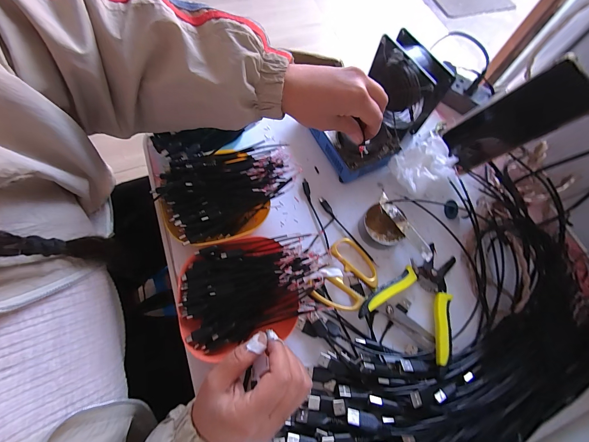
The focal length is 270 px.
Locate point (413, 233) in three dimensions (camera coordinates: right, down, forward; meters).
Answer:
(0.164, 0.017, 0.369)

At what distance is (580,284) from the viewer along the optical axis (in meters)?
0.38

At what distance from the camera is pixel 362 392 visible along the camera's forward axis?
29.8cm

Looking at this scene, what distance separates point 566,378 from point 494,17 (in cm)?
189.0

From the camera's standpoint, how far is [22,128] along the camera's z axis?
20.7 cm

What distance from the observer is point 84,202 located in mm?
280

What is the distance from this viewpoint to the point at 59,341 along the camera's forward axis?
8.70 inches

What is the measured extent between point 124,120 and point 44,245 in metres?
0.16

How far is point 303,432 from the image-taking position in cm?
28.3

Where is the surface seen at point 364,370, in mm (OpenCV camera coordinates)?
(78, 165, 298)

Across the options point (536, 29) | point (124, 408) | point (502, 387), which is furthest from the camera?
point (536, 29)

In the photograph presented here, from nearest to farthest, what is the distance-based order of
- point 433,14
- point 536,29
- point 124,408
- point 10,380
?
1. point 10,380
2. point 124,408
3. point 536,29
4. point 433,14

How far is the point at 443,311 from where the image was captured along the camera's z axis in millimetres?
341

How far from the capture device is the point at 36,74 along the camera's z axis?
0.721ft

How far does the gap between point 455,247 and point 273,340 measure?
0.992 feet

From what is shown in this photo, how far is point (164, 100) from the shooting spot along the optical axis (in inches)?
10.67

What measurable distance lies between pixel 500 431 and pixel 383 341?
0.14 meters

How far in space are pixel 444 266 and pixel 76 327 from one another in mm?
428

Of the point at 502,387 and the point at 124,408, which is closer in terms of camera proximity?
the point at 124,408

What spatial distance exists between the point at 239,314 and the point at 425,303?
0.24 metres

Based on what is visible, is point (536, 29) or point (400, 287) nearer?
point (400, 287)

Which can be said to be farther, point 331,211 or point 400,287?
point 331,211

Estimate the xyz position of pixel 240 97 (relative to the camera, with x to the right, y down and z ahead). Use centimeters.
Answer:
(-5.0, -11.6, 25.2)
